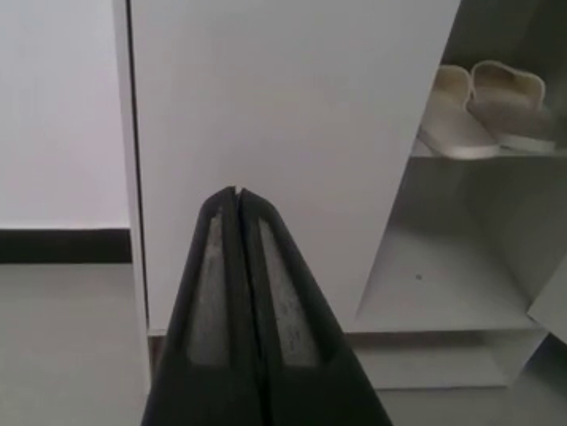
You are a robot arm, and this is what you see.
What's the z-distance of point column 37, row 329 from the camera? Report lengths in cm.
64.8
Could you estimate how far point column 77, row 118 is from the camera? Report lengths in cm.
61.2
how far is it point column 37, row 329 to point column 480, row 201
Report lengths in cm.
61.3
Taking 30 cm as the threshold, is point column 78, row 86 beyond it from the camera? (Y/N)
Y.
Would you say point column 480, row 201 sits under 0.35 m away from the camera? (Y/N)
N.
